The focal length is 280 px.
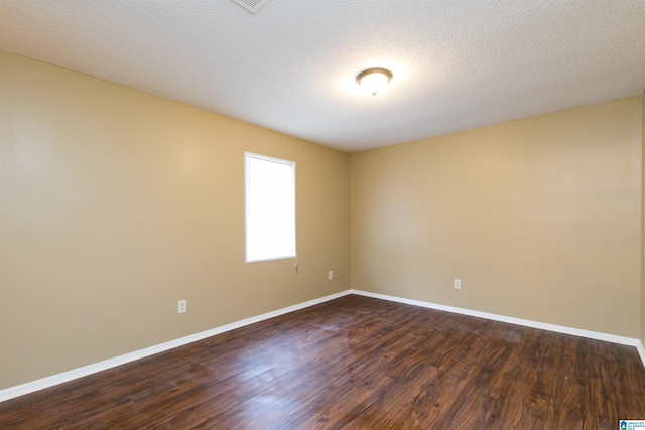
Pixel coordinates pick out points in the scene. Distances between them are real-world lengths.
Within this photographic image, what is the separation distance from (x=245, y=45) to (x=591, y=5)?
2.12 m

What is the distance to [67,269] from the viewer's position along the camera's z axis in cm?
226

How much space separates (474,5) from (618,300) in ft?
10.6

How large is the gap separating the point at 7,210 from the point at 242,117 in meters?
2.18

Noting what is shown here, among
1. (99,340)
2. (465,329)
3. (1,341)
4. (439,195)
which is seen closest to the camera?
(1,341)

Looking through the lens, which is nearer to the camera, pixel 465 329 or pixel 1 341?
pixel 1 341

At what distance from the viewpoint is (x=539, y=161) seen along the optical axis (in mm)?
3301

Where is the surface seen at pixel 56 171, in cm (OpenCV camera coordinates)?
(-210, -34, 223)

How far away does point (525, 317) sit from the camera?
3.37 m

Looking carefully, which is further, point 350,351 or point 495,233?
point 495,233

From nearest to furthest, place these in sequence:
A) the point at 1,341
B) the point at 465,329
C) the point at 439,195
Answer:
1. the point at 1,341
2. the point at 465,329
3. the point at 439,195

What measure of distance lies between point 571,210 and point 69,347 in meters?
4.98

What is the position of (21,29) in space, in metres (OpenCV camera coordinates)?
(-1.94, -1.20, 1.82)

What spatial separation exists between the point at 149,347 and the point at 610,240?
15.5 feet

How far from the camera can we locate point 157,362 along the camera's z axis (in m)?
2.53

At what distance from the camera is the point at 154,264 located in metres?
2.73

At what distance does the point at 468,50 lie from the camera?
2055 mm

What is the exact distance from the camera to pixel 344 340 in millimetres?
2973

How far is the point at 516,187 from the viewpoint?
345 centimetres

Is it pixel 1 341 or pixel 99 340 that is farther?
pixel 99 340

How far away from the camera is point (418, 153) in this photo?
4.29 meters

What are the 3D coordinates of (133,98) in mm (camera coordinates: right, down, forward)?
(-1758, -1087, 2615)

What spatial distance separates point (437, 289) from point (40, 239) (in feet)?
14.3
